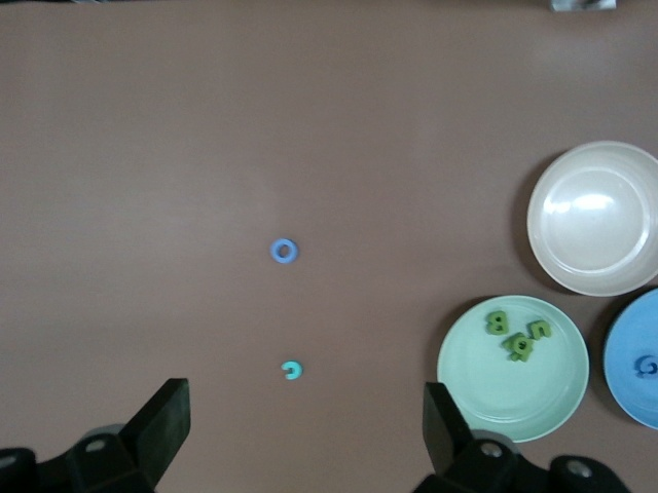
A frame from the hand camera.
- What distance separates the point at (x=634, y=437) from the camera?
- It's roughly 54.6 cm from the lens.
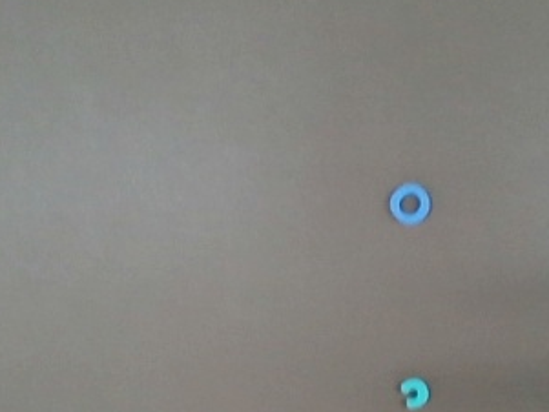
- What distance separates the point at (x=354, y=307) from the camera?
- It's roughly 60.1 cm from the lens.
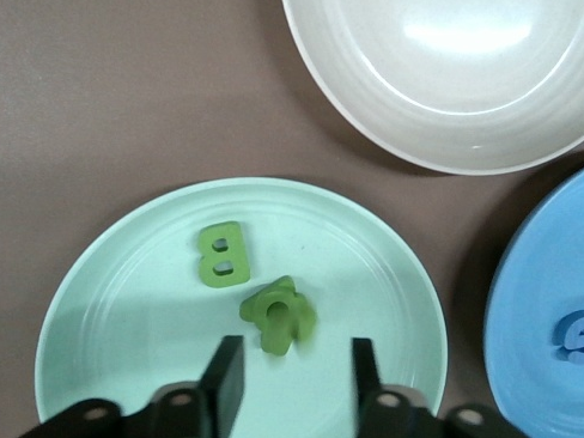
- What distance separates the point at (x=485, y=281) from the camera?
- It's roughly 25.9 cm from the lens.
